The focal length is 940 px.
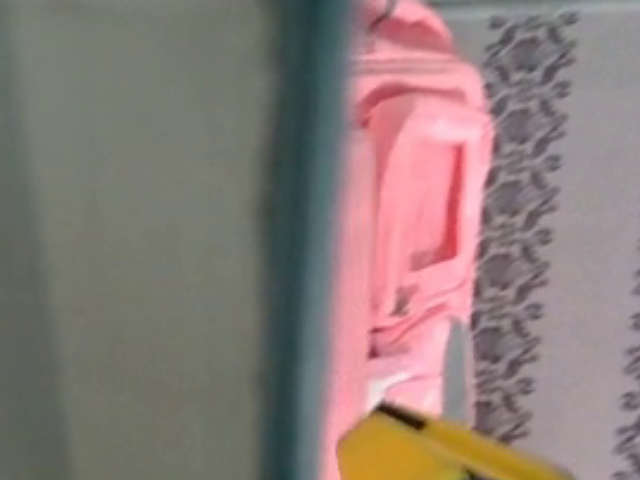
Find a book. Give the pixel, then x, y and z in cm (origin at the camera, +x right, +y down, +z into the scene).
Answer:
[115,321], at (-1.0, 0.4, 4.6)

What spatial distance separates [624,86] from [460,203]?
0.271 m

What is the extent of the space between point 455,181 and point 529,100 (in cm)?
26.2

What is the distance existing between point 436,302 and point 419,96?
4.95 inches

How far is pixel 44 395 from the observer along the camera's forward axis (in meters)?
0.048

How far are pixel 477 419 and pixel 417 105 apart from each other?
1.131 ft

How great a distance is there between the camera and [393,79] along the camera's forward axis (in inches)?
18.61

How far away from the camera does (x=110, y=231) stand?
46 mm

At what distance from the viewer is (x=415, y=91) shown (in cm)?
49.8

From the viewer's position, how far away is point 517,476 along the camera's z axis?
0.289 metres

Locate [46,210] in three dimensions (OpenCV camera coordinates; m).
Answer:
(-0.014, -0.002, 0.046)

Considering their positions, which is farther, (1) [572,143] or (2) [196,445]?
(1) [572,143]

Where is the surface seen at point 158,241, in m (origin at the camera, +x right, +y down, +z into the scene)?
(-0.008, 0.000, 0.045)

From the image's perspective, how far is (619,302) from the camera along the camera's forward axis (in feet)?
2.449

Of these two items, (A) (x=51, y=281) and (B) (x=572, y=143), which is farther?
(B) (x=572, y=143)

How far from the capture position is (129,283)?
0.046 meters

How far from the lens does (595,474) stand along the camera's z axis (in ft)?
2.382
